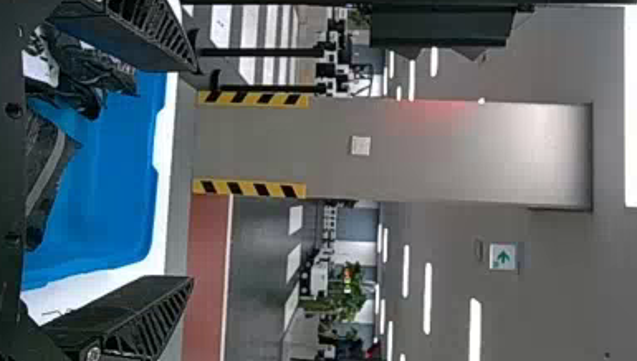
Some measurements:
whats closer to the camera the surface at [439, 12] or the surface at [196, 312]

The surface at [439, 12].

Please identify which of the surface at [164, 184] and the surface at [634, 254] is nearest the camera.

The surface at [164, 184].

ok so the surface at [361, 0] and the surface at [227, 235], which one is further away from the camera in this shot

The surface at [227, 235].

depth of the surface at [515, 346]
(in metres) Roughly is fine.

3.2 m.

